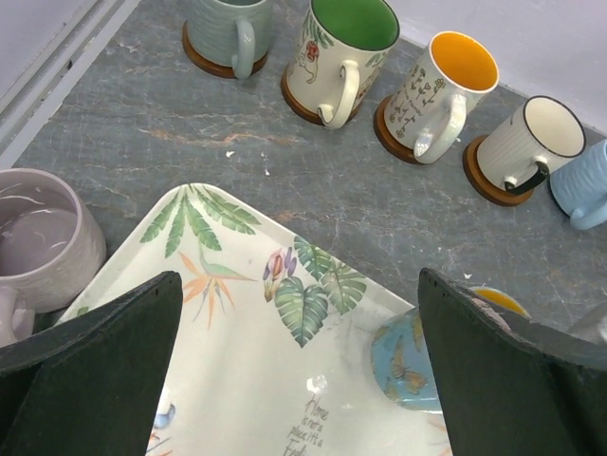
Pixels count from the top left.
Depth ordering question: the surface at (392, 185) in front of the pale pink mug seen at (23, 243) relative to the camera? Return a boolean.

False

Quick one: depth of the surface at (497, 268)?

~0.506 m.

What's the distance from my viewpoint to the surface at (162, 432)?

~0.335 m.

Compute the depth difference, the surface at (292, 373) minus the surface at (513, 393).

~0.299 m.

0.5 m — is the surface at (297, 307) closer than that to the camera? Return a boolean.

True

